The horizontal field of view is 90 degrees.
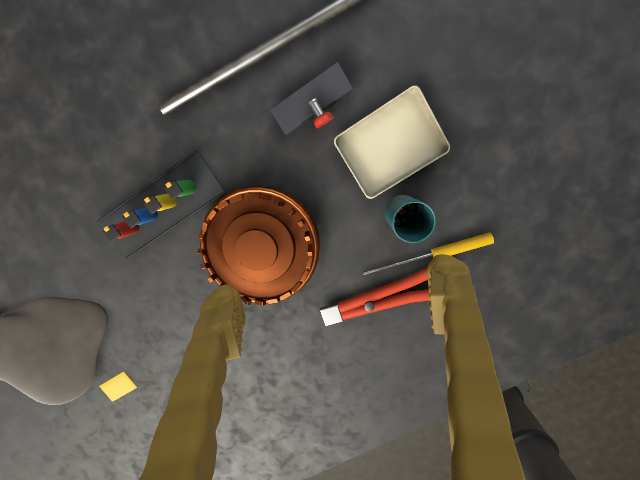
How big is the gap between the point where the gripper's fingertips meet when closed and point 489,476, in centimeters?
11.8

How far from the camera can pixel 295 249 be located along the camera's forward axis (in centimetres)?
62.3

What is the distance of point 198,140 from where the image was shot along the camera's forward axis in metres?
0.611

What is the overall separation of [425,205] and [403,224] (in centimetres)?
11.2

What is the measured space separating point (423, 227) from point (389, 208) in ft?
0.220

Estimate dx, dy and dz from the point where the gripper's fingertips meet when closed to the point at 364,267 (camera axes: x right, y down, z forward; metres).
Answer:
(0.083, 0.028, 0.480)

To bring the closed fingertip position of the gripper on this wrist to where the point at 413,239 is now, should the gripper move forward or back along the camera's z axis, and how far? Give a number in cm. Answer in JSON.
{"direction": "forward", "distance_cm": 36.0}

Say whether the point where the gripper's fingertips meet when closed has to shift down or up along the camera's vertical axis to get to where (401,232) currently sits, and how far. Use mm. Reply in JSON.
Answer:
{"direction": "up", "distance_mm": 41}

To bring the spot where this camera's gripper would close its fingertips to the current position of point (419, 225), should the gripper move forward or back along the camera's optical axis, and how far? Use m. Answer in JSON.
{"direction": "forward", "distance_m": 0.405}

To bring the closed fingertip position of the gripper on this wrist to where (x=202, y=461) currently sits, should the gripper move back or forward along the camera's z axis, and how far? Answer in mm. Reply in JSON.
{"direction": "back", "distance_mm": 94}

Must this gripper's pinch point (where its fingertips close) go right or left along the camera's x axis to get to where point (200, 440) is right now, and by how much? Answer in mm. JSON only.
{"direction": "left", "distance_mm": 36}

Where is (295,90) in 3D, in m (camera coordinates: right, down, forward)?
(-0.044, -0.268, 0.579)

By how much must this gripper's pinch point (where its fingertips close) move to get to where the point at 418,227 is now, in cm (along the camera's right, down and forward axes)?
(16.8, -4.9, 40.3)

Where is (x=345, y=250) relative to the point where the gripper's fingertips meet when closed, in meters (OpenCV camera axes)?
(0.044, -0.006, 0.474)

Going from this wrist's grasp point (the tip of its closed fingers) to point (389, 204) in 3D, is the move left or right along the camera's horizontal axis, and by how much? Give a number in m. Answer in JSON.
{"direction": "right", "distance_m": 0.120}

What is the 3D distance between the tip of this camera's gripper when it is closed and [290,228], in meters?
0.451

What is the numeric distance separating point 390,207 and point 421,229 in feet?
0.214

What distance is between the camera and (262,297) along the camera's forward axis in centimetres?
65.9

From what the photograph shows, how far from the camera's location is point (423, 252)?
0.636 meters

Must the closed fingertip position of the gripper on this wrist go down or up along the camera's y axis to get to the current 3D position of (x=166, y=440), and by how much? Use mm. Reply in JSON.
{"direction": "down", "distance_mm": 21}
